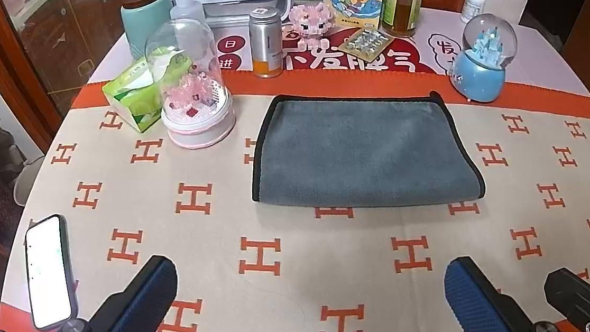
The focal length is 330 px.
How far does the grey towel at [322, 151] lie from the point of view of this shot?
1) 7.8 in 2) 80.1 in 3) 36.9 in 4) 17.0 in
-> 4
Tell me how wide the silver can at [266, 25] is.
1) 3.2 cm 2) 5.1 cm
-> 2
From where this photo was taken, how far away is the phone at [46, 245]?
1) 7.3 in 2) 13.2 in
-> 2
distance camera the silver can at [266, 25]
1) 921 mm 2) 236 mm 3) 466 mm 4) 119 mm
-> 3
